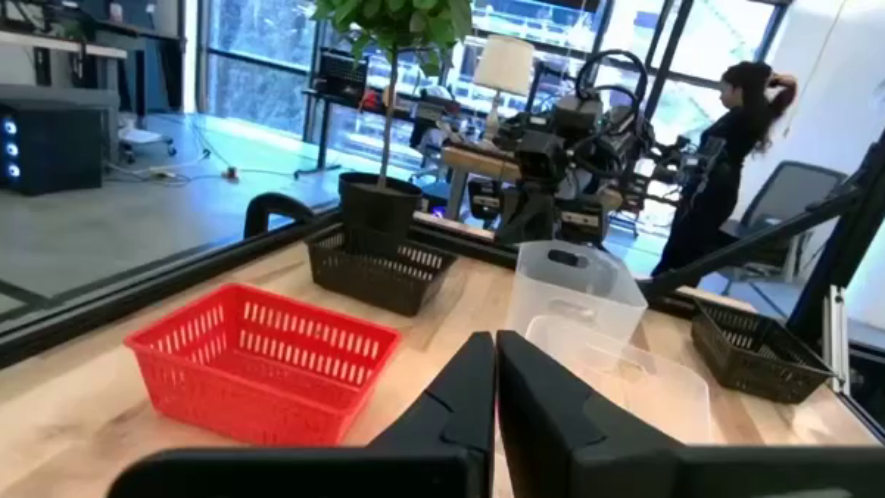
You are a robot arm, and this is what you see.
Q1. tool tip to the red basket at (259, 363), in tool frame
Use centimetres.
A1. left: 16.4, then down: 14.6, then forward: 23.9

Q2. what depth is the black basket at (377, 267) at
Use centimetres.
A2. 51.9

Q3. Tell me which way, left or right, the TCP should go for the black basket at (377, 267).
A3. left

